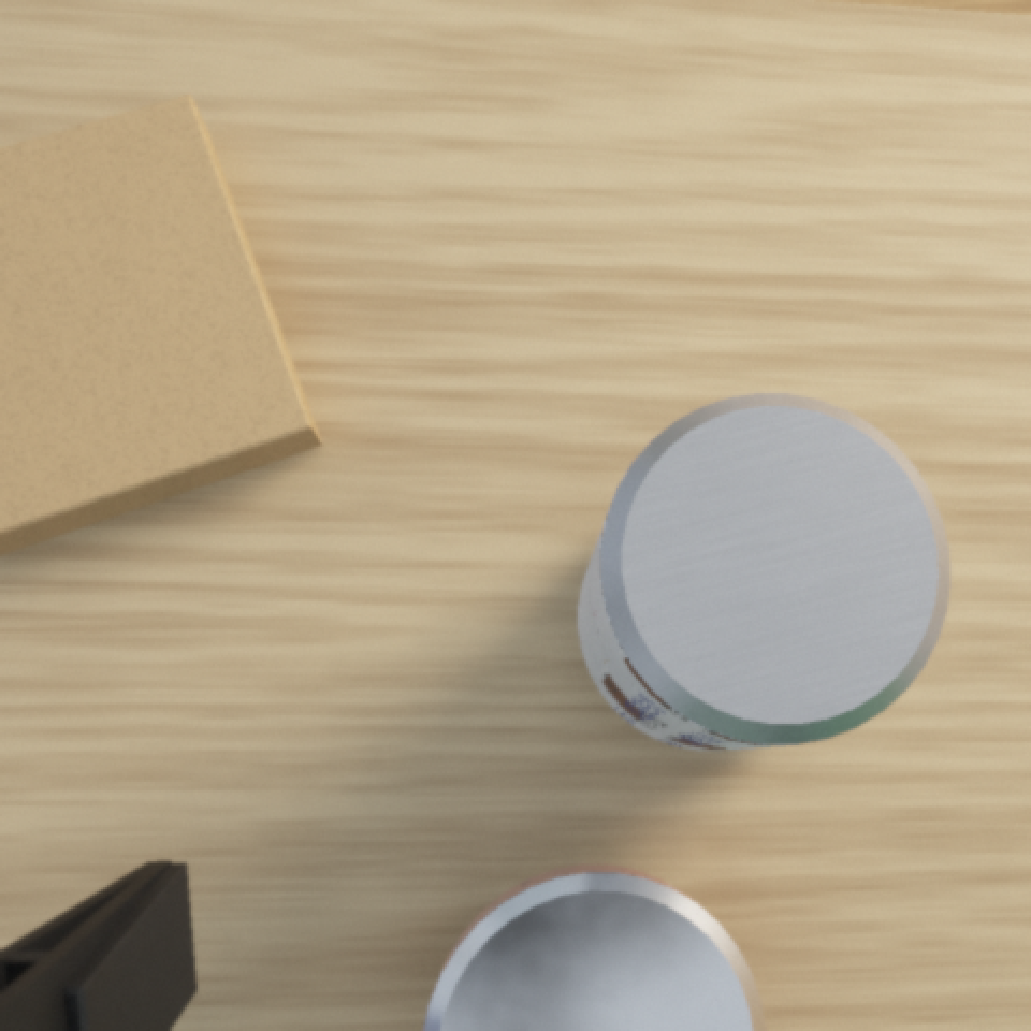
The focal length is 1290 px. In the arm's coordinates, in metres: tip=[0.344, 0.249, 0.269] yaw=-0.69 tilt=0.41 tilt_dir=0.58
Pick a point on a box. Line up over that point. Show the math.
Box: pixel (132, 327)
Going straight down, the gripper lands at: (586, 829)
Gap right in the picture ≈ -0.125 m
Gap up in the picture ≈ 0.131 m
Picture right, in the arm's axes = (cos(yaw), sin(yaw)) = (cos(-0.69), sin(-0.69)) = (0.771, -0.637)
Picture up, in the arm's axes = (-sin(yaw), cos(yaw)) = (0.637, 0.771)
Move = gap right · picture right + gap up · picture up = -0.125 · (0.771, -0.637) + 0.131 · (0.637, 0.771) = (-0.013, 0.181) m
Target = tip + move = (0.344, 0.249) + (-0.013, 0.181) = (0.331, 0.430) m
Length of the move = √((-0.013)² + 0.181²) = 0.181 m
Lined up already (within 0.02 m)? 0.181 ≥ 0.02, so no
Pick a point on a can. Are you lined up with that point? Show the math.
Can: pixel (763, 576)
Going straight down, the gripper lands at: (586, 829)
Gap right in the picture ≈ 0.029 m
Gap up in the picture ≈ 0.055 m
Picture right, in the arm's axes = (cos(yaw), sin(yaw)) = (cos(-0.69), sin(-0.69)) = (0.771, -0.637)
Picture up, in the arm's axes = (-sin(yaw), cos(yaw)) = (0.637, 0.771)
Move = gap right · picture right + gap up · picture up = 0.029 · (0.771, -0.637) + 0.055 · (0.637, 0.771) = (0.057, 0.024) m
Target = tip + move = (0.344, 0.249) + (0.057, 0.024) = (0.401, 0.273) m
Length of the move = √(0.057² + 0.024²) = 0.062 m
Lined up (within 0.02 m)? 0.062 ≥ 0.02, so no
